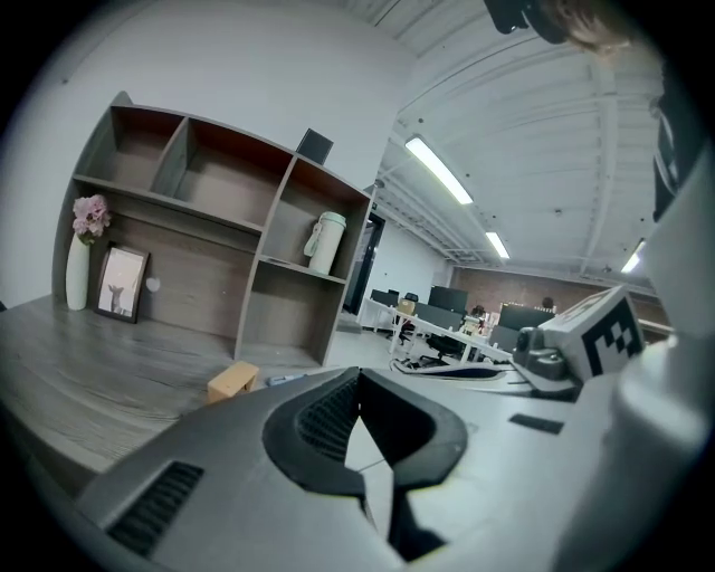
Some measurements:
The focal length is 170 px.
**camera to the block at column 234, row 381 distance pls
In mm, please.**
roughly 227 millimeters

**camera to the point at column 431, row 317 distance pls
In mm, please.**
roughly 2346 millimeters

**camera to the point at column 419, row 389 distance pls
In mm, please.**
roughly 74 millimeters

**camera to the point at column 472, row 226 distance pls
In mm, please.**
roughly 2980 millimeters

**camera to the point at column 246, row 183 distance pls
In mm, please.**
roughly 406 millimeters

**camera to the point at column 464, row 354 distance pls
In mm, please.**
roughly 1823 millimeters

